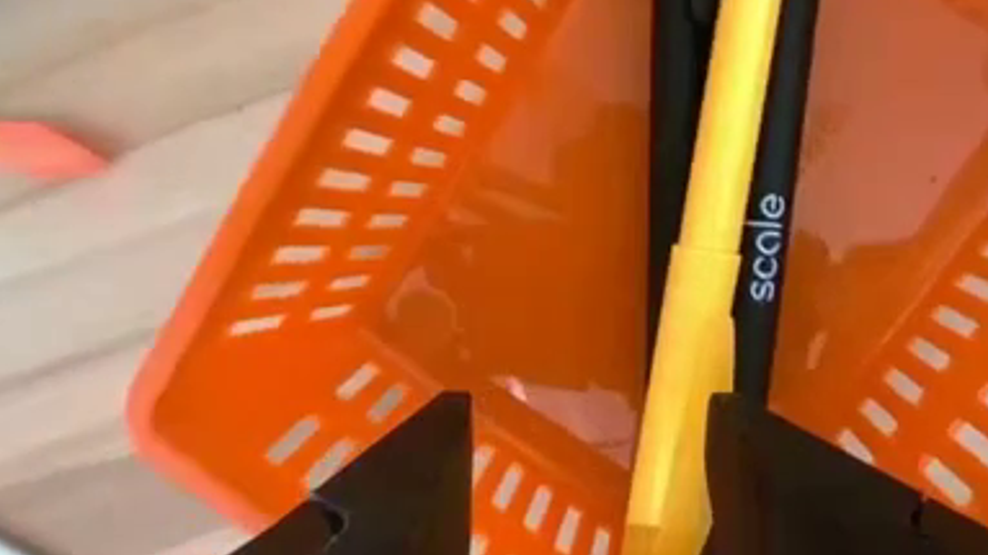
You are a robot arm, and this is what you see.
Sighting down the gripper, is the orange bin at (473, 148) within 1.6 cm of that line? nope
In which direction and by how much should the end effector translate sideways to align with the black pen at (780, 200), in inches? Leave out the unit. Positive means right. 1.3
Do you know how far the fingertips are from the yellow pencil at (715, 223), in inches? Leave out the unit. 1.7
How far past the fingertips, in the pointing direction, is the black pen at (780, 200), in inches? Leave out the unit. 1.5
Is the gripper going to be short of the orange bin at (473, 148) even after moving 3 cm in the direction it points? yep
